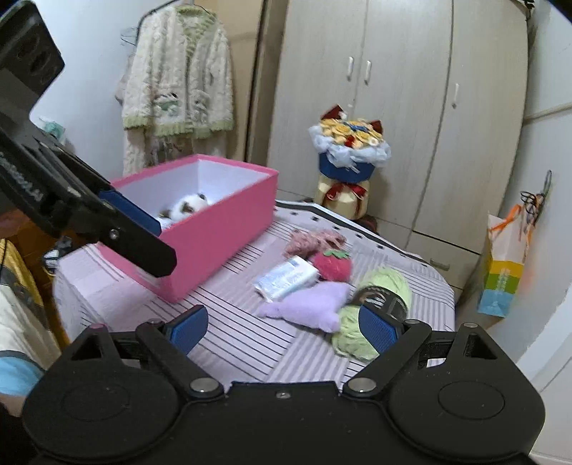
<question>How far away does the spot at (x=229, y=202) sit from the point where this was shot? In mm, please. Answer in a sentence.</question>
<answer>The depth is 360 mm.</answer>
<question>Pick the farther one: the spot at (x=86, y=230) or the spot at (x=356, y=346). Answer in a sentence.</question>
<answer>That would be the spot at (x=356, y=346).</answer>
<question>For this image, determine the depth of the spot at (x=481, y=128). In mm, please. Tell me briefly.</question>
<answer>723 mm from the camera.</answer>
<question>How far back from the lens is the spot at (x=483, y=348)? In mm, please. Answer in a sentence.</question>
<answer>The depth is 66 mm.</answer>
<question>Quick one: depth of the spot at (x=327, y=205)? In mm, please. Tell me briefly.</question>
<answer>About 916 mm from the camera.</answer>
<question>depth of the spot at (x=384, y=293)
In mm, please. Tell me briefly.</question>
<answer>Approximately 285 mm.</answer>
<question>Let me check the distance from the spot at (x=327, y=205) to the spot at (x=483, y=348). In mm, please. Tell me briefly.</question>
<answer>approx 874 mm</answer>
